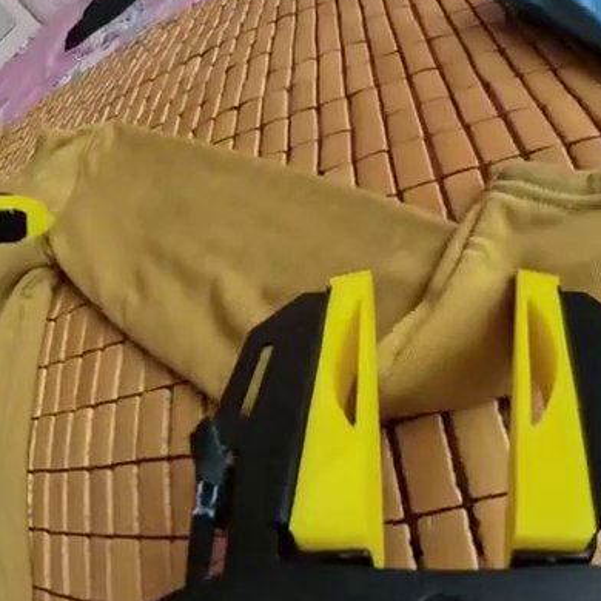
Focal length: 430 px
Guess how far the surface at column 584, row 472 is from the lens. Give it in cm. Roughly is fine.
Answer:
6 cm
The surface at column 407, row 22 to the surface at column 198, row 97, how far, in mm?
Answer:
228 mm
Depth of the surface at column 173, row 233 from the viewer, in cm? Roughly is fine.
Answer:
30 cm
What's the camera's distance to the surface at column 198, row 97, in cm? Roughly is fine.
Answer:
43 cm
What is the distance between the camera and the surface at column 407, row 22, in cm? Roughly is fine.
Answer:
34 cm
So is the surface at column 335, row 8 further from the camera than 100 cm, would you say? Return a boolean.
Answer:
false
